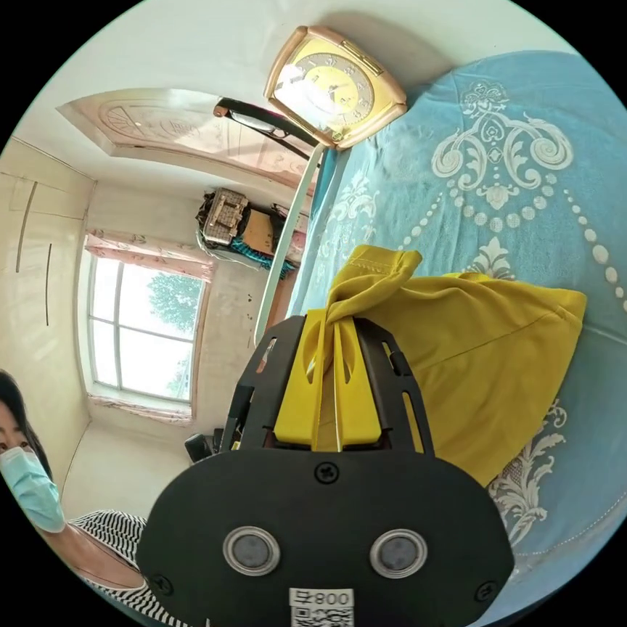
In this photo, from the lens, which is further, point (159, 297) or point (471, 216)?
point (159, 297)

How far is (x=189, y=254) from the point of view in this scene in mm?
2720

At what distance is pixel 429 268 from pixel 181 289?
3.645m

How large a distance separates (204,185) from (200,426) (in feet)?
14.780

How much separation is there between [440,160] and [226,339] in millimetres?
3698

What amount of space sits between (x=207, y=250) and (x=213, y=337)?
1.637m

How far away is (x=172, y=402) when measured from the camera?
11.868ft

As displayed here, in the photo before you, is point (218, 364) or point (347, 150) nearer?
point (347, 150)

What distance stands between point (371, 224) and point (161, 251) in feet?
10.813

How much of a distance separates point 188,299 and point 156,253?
0.935 metres

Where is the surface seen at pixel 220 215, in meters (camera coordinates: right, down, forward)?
(-1.046, -1.081, 1.992)

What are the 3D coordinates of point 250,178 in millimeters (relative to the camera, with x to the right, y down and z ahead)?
(-662, -1359, 1737)

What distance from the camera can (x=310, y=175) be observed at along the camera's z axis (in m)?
0.765

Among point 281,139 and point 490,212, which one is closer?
point 490,212

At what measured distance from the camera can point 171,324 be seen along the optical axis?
123.95 inches

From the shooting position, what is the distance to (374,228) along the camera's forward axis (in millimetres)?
469

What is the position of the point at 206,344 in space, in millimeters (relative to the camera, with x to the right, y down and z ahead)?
(-1913, 538, 3319)

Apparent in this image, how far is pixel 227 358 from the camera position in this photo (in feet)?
11.570

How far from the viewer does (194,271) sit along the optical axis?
2.834 meters

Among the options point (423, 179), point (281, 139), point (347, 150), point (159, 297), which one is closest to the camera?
point (423, 179)

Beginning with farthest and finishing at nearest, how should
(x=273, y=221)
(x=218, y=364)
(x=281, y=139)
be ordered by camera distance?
(x=218, y=364), (x=273, y=221), (x=281, y=139)

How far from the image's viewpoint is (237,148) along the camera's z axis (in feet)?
4.084

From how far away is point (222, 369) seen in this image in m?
3.547
